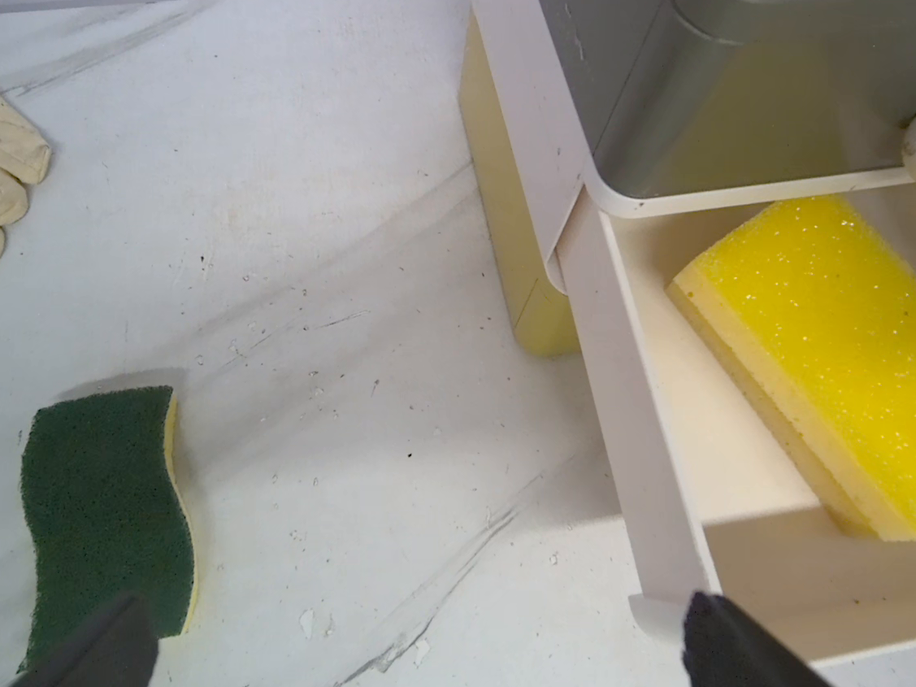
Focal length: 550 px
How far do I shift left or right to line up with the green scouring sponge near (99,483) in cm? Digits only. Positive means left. 15.6
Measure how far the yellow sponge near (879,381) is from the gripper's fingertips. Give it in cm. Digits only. 19.1
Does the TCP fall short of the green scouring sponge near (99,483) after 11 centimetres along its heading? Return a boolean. true
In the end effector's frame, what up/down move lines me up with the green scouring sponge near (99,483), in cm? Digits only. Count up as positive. -9.8
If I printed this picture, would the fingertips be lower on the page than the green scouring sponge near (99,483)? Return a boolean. true
